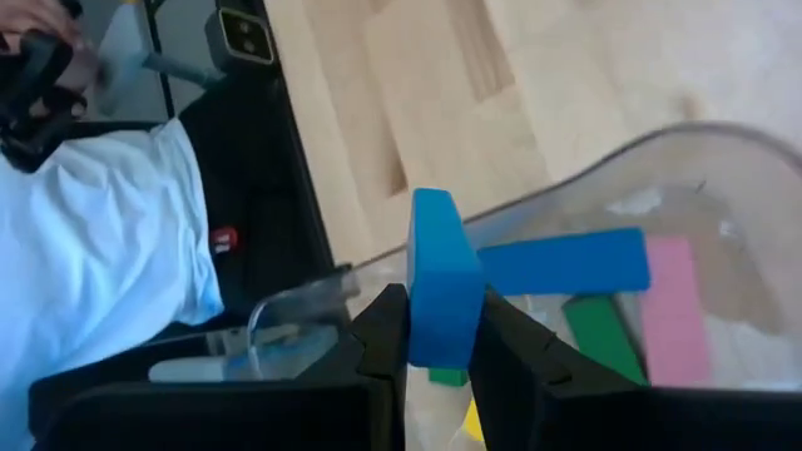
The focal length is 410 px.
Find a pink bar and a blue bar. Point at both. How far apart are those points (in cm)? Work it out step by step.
Pink bar: at (677, 313), depth ≈ 19.1 cm
Blue bar: at (567, 264), depth ≈ 21.1 cm
Offset across the image ≈ 5.0 cm
Depth offset = 21.1 − 19.1 = 2.0 cm
Straight-line distance = √(offset across the image² + depth offset²) = √(5.0² + 2.0²) = 5.4 cm
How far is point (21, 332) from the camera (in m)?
0.589
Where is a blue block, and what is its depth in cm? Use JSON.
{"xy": [441, 269], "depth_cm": 8.4}
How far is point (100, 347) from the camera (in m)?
0.705
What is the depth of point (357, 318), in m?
0.081
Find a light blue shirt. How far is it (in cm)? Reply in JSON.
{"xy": [100, 251], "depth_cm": 63.5}
